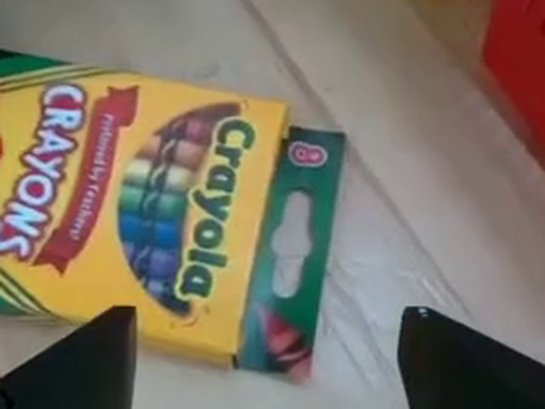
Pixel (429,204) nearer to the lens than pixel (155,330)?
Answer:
no
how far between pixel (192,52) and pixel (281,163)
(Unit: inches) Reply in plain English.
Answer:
A straight line from pixel (192,52) to pixel (281,163) would be 1.7 inches long.
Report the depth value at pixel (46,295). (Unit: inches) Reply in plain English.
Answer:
The camera sees pixel (46,295) at a depth of 5.9 inches.
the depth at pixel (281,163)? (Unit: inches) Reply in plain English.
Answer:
The range from the camera to pixel (281,163) is 6.9 inches.
